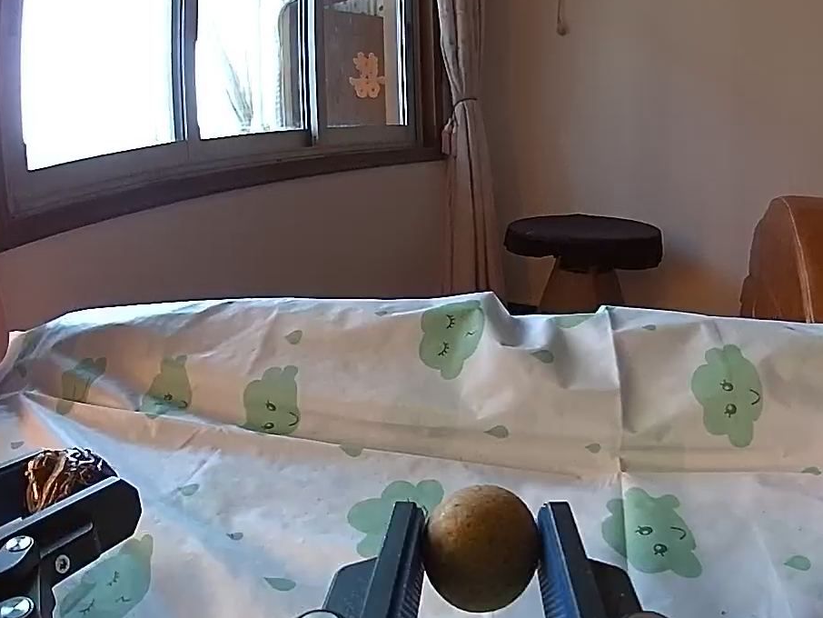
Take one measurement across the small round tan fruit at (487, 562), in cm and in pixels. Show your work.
Real size ≈ 2.7 cm
Opposite edges: (455, 491), (507, 606)
Size in pixels = √((507 - 455)² + (606 - 491)²) = 126 px
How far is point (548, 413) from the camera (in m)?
0.31
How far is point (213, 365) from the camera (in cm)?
36.3
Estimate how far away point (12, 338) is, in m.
0.42
